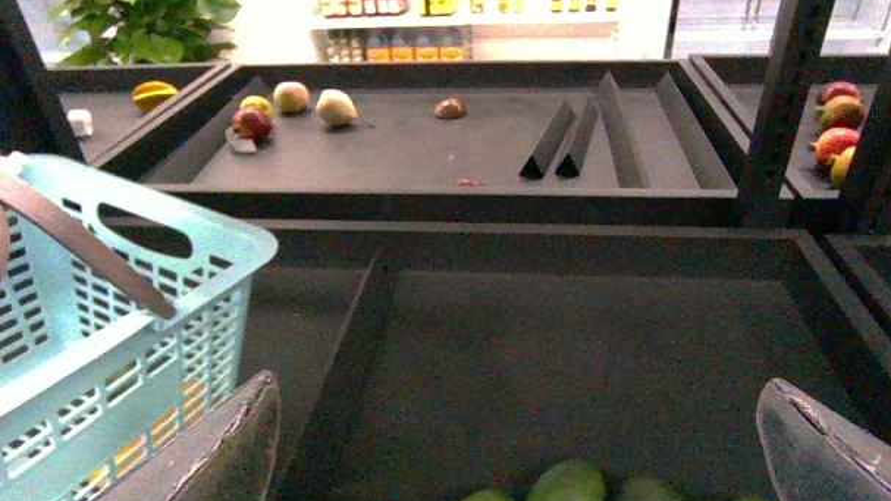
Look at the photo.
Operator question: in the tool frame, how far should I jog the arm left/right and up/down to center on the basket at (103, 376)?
21.8 cm left, 15.1 cm down.
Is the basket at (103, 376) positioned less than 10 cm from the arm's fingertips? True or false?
False.
